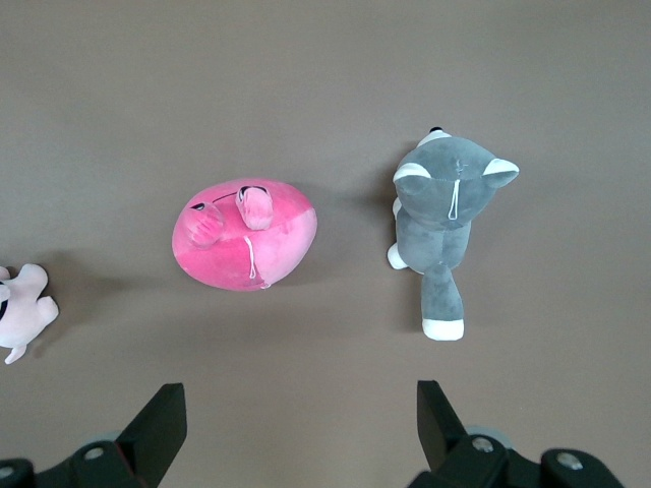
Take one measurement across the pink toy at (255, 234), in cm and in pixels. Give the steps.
True size ≈ 17.6 cm
Opposite edges: (173, 234), (314, 234)
Size in pixels = 314 - 173 = 141 px
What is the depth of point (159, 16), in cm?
56.9
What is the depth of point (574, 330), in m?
0.62
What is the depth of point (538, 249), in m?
0.60
